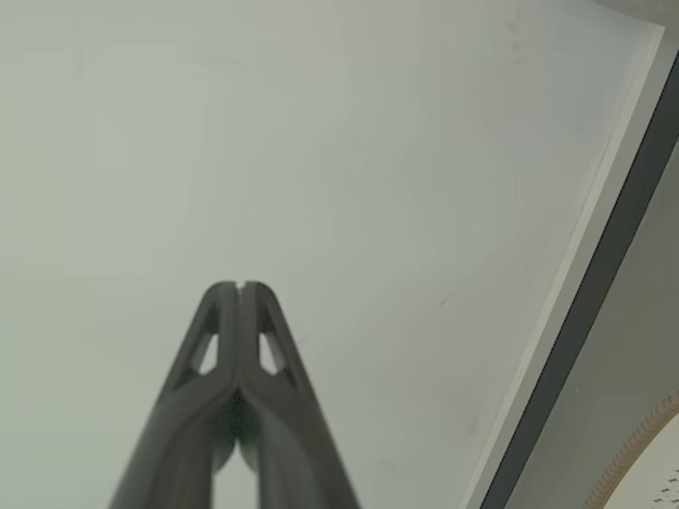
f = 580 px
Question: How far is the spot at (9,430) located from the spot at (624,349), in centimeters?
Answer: 74

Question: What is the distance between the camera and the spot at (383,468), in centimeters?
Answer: 82

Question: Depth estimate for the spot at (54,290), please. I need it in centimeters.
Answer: 58

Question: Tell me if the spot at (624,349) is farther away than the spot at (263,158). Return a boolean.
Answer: True

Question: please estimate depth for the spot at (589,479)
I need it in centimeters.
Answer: 74

